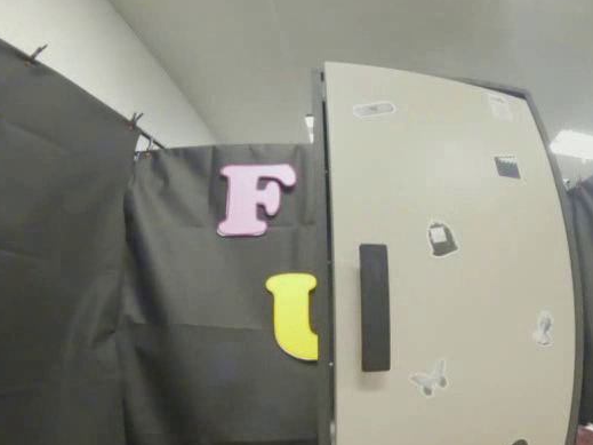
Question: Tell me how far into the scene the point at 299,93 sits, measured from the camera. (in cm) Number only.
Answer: 284.2

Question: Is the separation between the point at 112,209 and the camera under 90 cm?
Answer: no

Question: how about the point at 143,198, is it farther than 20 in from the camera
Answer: yes

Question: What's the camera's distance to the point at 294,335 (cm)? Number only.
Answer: 102.8

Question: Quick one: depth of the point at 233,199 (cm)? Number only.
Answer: 135.0

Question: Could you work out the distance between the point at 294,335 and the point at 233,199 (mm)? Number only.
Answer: 619

